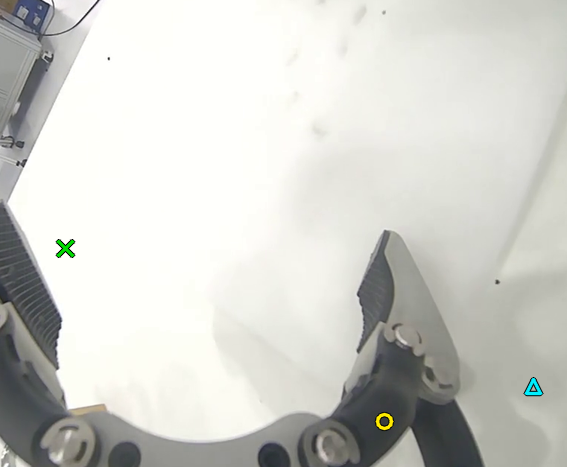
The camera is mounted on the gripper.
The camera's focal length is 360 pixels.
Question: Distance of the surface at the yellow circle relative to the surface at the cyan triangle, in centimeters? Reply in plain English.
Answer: Looks like 7.4 cm.

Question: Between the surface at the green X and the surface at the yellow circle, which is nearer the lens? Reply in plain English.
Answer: The surface at the yellow circle is closest.

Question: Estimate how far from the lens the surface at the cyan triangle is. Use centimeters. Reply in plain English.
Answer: 12.4 cm from the camera.

